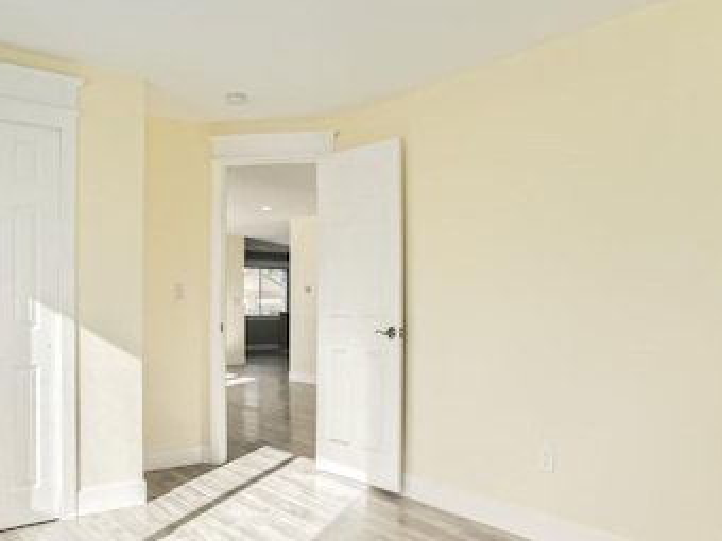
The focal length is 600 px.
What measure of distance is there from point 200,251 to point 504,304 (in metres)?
2.15

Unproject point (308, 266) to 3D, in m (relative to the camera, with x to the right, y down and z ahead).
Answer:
(-0.85, -0.04, 8.98)

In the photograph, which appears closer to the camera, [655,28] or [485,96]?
[655,28]

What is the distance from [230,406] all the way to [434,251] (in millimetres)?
3749

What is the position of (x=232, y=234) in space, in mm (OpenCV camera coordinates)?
(-2312, -611, 10263)

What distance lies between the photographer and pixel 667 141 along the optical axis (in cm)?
281

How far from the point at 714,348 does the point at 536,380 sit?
0.79 m

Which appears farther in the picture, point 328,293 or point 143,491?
point 328,293

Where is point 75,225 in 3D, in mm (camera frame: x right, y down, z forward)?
(-1555, -238, 3039)

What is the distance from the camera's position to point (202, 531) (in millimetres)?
2895

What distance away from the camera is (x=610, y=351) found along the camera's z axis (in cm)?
293

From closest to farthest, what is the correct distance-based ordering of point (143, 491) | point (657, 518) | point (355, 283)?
point (657, 518) < point (143, 491) < point (355, 283)

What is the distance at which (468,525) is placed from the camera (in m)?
3.28

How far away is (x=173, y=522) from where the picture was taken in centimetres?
298

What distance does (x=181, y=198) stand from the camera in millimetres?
4138

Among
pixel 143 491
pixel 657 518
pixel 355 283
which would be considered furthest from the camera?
pixel 355 283

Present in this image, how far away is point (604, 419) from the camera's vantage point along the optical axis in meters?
2.92

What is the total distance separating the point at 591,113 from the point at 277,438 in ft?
11.3

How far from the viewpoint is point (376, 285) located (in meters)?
3.87

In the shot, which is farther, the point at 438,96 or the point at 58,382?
the point at 438,96

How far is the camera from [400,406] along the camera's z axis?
3.70 metres

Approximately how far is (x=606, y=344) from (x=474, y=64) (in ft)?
5.34

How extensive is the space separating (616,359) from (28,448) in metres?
2.92
